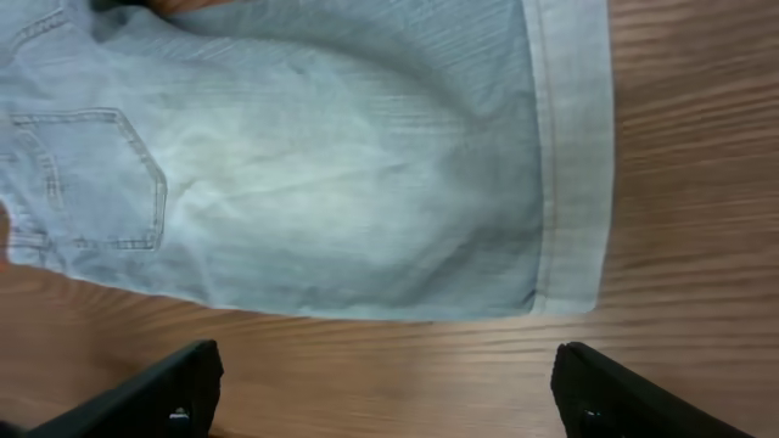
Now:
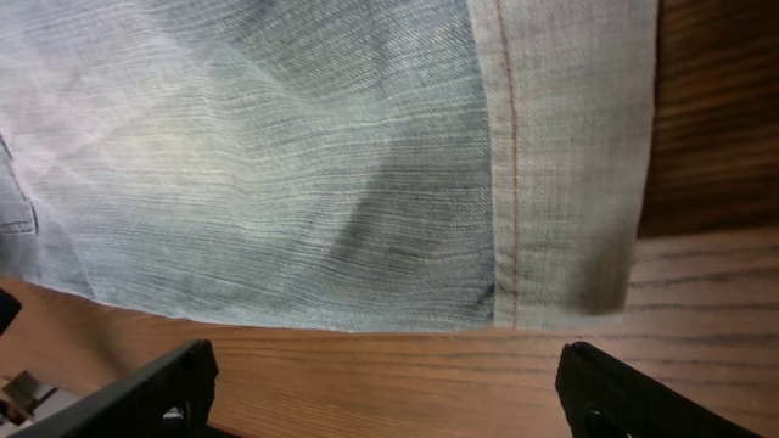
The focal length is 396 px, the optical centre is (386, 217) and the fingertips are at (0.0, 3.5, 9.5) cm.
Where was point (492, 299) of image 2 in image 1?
[533, 298]
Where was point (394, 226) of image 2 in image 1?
[482, 258]
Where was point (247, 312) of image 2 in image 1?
[367, 309]
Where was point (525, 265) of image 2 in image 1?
[552, 280]
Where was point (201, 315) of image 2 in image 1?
[323, 313]
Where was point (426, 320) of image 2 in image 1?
[492, 311]
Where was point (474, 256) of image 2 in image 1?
[527, 274]
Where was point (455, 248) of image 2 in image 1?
[518, 270]
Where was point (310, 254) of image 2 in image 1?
[421, 273]
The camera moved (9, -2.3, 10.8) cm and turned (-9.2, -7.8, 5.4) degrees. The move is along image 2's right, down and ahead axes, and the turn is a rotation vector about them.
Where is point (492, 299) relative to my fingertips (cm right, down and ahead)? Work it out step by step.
Match in image 1: (533, 298)
Lens distortion: small
Without the rotation = (533, 298) rotated by (9.2, 7.8, -5.4) degrees = (599, 219)
Shift in x = 599 - 492 = 107 px
Pixels from centre = 599 - 386 = 213 px
Depth = (focal length · move right - pixels from centre · move ahead) / shift = (396 · 9 - 213 · 10.8) / 107 = (3564 - 2300.4) / 107 = 1263.6 / 107 = 11.8 cm
Right of the camera = (x - centre x) · depth / focal length = (492 - 386) · 11.8 / 396 = 3.2 cm
Down from the camera = (y - centre y) · depth / focal length = (299 - 217) · 11.8 / 396 = 2.4 cm
From the fingertips = (right, down, depth) - fingertips = (3.2, 2.4, 11.8) - (0.0, 3.5, 9.5) = (3.2, -1.1, 2.3) cm
Is that point where the fingertips would close? no
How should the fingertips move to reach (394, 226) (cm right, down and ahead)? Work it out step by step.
Match in image 1: (482, 258)
Lens distortion: small
Without the rotation = (482, 258) rotated by (9.2, 7.8, -5.4) degrees = (542, 182)
Shift in x = 542 - 394 = 148 px
Pixels from centre = 542 - 386 = 156 px
Depth = (focal length · move right - pixels from centre · move ahead) / shift = (396 · 9 - 156 · 10.8) / 148 = (3564 - 1684.8) / 148 = 1879.2 / 148 = 12.7 cm
Right of the camera = (x - centre x) · depth / focal length = (394 - 386) · 12.7 / 396 = 0.3 cm
Down from the camera = (y - centre y) · depth / focal length = (226 - 217) · 12.7 / 396 = 0.3 cm
From the fingertips = (right, down, depth) - fingertips = (0.3, 0.3, 12.7) - (0.0, 3.5, 9.5) = (0.3, -3.2, 3.2) cm
Is that point where the fingertips would close? no
